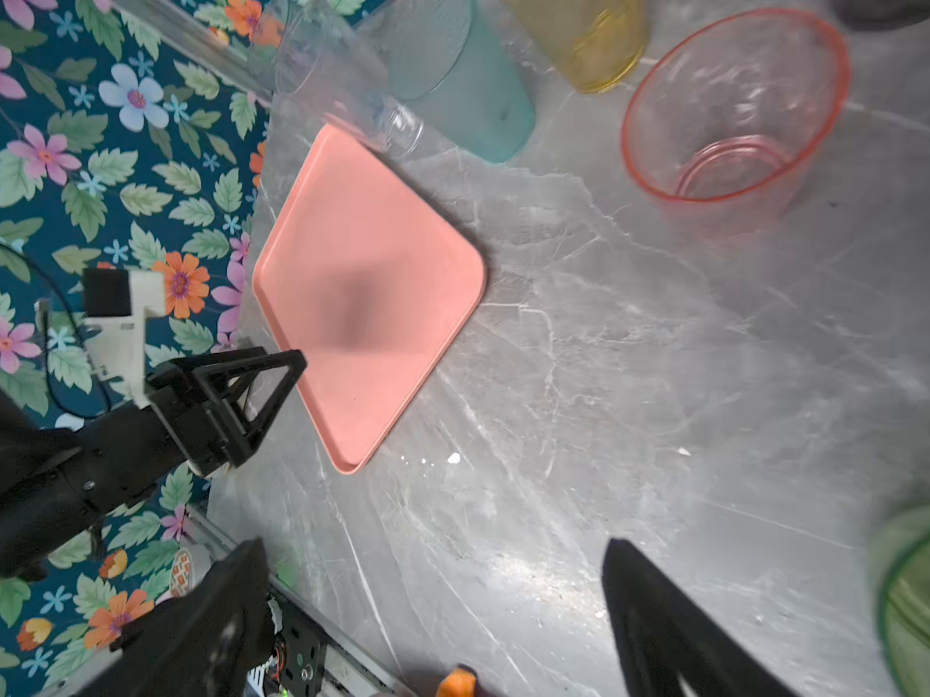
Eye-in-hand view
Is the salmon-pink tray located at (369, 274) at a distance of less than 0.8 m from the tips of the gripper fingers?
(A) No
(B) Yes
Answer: B
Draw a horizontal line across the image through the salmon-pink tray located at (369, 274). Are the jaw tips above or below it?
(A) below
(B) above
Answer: A
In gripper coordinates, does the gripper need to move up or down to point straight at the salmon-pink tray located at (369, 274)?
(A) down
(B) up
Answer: A
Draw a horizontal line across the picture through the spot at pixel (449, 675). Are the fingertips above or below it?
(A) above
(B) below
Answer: A
